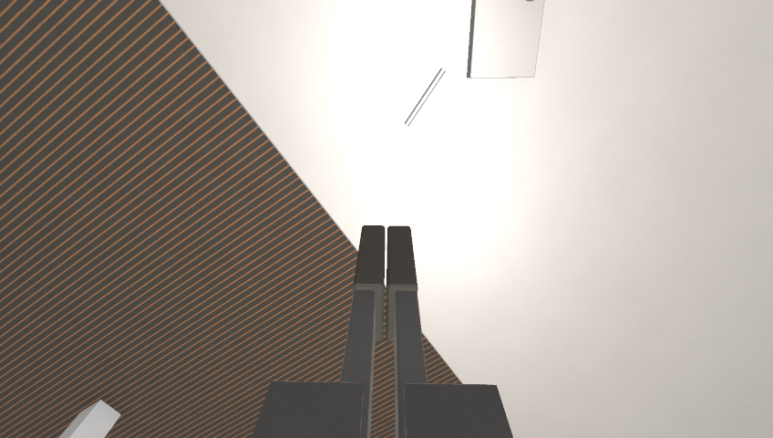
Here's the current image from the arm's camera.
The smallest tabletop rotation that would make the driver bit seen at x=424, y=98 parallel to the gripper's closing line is 57 deg.
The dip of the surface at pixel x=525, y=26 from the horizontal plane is 0 deg.
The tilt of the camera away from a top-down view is 22 deg.
